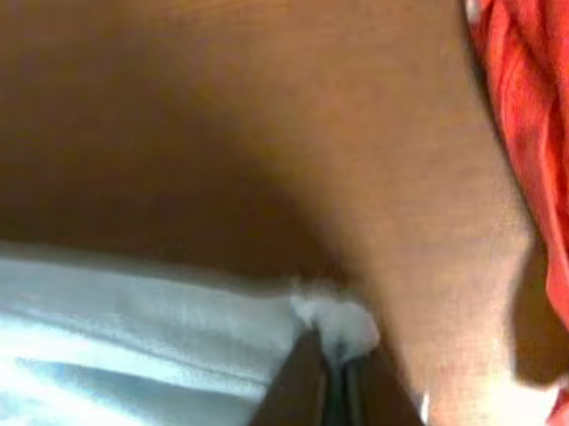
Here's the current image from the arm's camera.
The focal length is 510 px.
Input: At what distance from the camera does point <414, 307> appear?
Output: approx. 23.7 centimeters
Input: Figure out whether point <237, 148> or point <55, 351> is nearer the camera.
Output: point <237, 148>
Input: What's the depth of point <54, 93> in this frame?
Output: approx. 24.6 centimeters
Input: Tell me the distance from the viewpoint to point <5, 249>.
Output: approx. 27.1 centimeters
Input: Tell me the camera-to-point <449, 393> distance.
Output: approx. 24.4 centimeters
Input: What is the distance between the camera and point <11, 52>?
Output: approx. 24.5 centimeters
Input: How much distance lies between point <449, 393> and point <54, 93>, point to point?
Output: approx. 23.7 centimeters
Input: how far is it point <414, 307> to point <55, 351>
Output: approx. 19.1 centimeters
